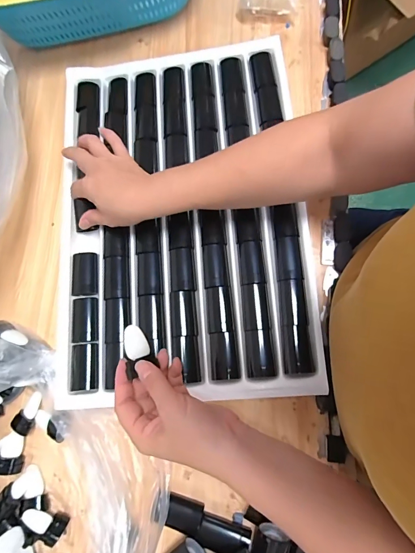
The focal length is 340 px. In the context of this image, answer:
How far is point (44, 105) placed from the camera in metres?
0.570

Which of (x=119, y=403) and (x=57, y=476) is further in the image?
(x=57, y=476)

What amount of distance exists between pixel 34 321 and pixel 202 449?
0.322 meters

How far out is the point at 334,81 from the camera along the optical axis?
0.468 m

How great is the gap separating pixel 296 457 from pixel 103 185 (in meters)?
0.352

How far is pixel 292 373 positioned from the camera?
1.285 feet

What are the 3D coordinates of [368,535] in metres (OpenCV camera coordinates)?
(0.126, 0.203, 0.258)

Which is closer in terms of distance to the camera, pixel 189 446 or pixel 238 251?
pixel 189 446

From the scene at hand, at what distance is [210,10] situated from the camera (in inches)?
22.24

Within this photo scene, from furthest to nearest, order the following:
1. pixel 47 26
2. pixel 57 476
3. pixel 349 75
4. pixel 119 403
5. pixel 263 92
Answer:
pixel 349 75, pixel 47 26, pixel 263 92, pixel 57 476, pixel 119 403

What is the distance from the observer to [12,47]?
0.589 metres

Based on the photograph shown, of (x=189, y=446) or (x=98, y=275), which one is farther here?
(x=98, y=275)

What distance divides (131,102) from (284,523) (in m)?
0.562

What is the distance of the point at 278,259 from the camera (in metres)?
0.431

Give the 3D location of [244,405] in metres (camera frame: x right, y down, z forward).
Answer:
(0.045, 0.156, 0.407)

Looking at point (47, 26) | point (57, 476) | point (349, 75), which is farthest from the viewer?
point (349, 75)

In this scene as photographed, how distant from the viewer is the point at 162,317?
43.6 centimetres

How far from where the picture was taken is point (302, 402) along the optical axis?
406 mm

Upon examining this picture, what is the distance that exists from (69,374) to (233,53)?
0.513 meters

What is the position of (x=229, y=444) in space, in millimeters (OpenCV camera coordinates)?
(18, 140, 281)

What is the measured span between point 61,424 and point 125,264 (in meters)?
0.208

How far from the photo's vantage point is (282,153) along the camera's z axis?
1.085ft

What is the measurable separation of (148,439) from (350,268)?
0.884 ft
